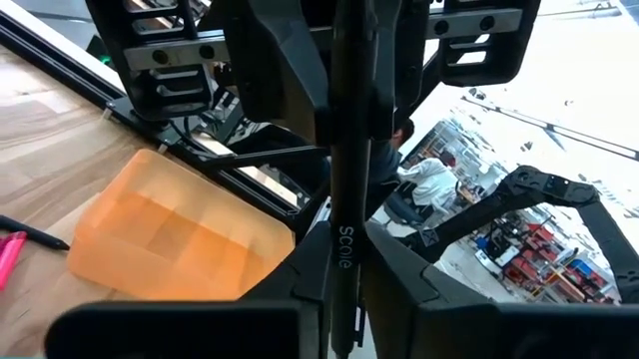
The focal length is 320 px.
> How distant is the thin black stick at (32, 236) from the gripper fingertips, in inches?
14.3 inches
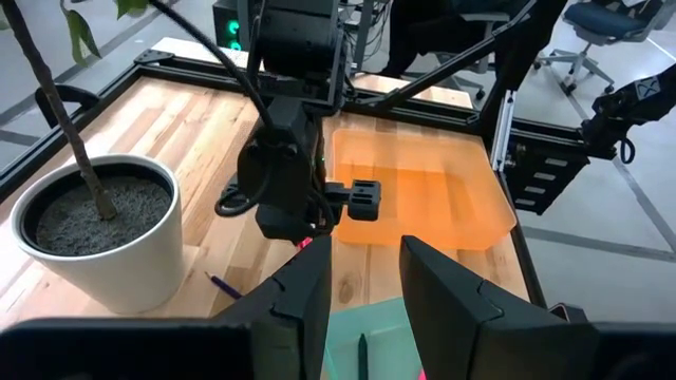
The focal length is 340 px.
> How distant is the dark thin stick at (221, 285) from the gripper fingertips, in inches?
14.1 inches
